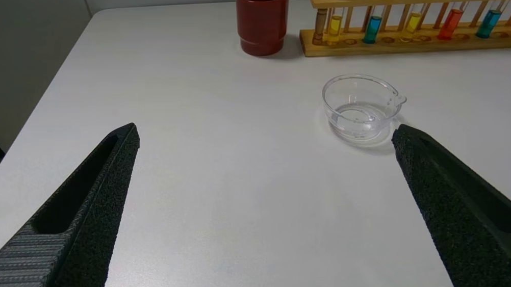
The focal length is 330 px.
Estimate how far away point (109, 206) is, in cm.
9.5
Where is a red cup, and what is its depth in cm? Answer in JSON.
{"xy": [255, 34], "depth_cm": 49.1}
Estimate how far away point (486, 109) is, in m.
0.407
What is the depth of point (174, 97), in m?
0.453
